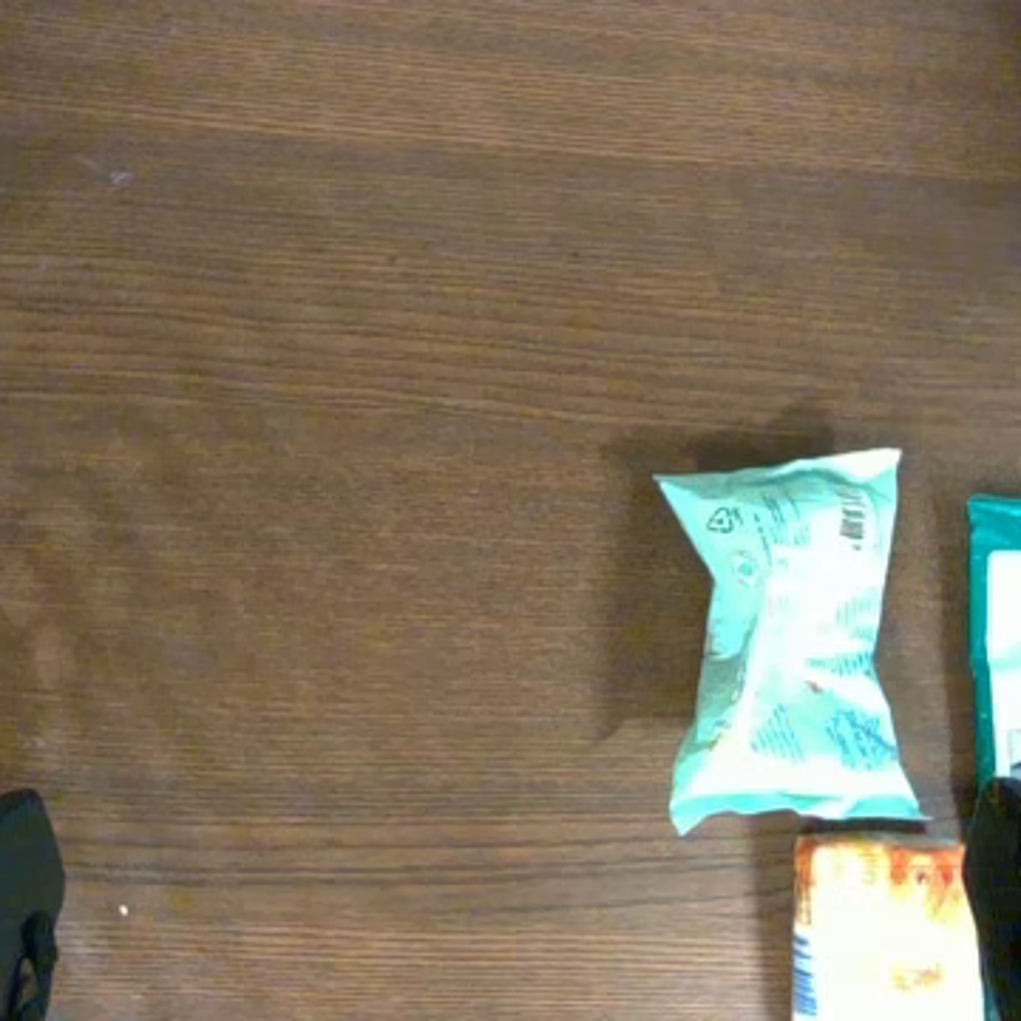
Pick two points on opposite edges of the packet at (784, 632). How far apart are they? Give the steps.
Physical size ≈ 10.9 cm
Opposite edges: (774, 469), (795, 808)
Size in the image = √((795 − 774)² + (808 − 469)²) = 340 px
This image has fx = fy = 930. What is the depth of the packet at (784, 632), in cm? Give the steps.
Depth = focal length × physical size ÷ size in the image = 930 × 10.9 ÷ 340 = 29.8 cm
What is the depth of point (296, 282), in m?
0.337
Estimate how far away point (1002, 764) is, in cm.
31.2
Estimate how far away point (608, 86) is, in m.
0.355
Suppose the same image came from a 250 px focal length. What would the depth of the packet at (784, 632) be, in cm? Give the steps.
Depth = focal length × physical size ÷ size in the image = 250 × 10.9 ÷ 340 = 8.0 cm
